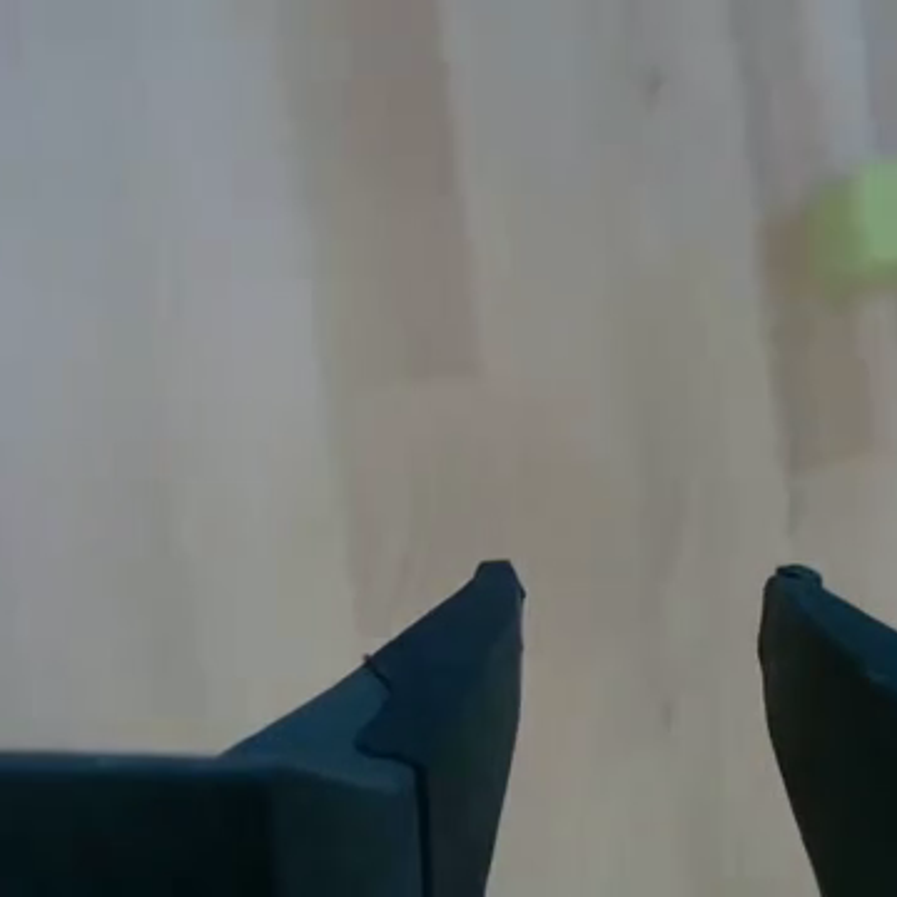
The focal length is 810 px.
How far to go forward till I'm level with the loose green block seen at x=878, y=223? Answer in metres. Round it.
Estimated 0.15 meters.
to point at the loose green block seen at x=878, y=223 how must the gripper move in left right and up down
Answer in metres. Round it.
Move 0.08 meters right and 0.04 meters up to align with the loose green block seen at x=878, y=223.
